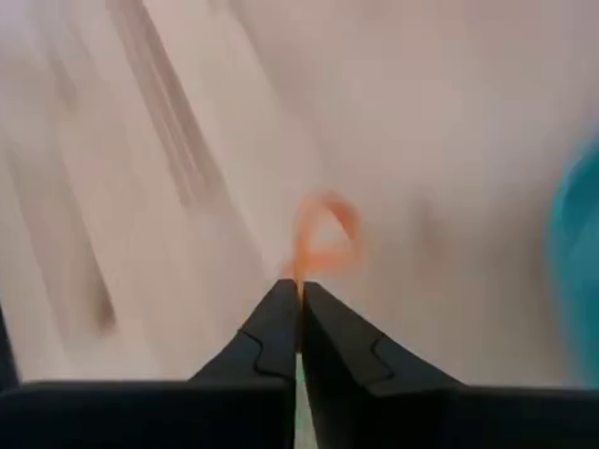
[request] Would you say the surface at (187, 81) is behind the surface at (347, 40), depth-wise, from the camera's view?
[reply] Yes.
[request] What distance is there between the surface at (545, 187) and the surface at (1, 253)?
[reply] Approximately 307 millimeters.
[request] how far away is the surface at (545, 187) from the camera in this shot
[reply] Approximately 151 millimeters.
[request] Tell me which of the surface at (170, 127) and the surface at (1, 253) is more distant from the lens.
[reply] The surface at (1, 253).
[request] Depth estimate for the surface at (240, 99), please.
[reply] Approximately 196 millimeters.
